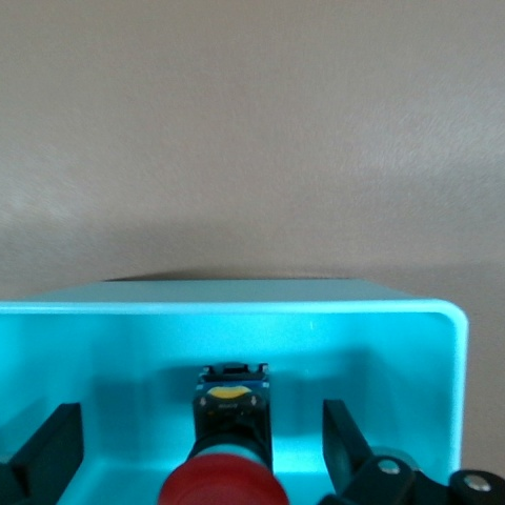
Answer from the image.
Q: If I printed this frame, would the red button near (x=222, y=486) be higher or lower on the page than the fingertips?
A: lower
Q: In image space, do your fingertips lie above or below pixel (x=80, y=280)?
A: below
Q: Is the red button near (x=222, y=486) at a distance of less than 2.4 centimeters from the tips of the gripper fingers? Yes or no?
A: no
